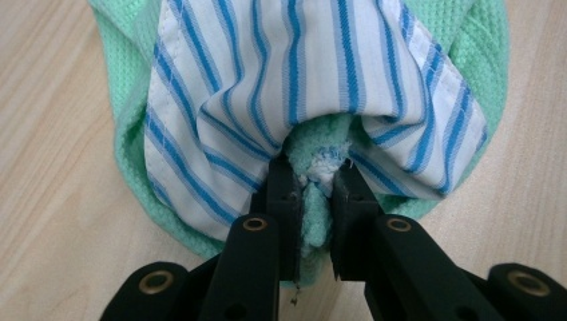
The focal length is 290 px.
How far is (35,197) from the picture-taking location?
117 millimetres

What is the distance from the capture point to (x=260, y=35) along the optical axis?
0.080 meters

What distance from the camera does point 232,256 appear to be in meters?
0.060

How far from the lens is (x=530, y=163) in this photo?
11.2 centimetres

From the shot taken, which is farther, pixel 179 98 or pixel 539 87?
pixel 539 87

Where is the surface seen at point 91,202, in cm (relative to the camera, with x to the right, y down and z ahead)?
(-7.6, 1.7, 11.5)

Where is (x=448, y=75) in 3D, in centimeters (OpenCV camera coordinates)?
(4.8, -2.4, 8.3)

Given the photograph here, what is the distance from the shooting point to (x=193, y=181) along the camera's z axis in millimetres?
89

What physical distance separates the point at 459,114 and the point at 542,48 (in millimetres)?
78

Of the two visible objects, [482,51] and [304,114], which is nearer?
[304,114]

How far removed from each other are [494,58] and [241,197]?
0.320 ft

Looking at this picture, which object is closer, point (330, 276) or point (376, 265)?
point (376, 265)

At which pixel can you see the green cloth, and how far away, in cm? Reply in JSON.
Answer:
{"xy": [126, 134], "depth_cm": 9.4}

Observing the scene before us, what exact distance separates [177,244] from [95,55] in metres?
0.093

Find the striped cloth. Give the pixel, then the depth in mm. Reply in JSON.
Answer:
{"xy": [301, 80], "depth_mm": 71}

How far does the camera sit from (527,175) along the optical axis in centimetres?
11.1

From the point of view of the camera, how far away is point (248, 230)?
6.9 cm

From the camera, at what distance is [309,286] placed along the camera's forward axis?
99mm
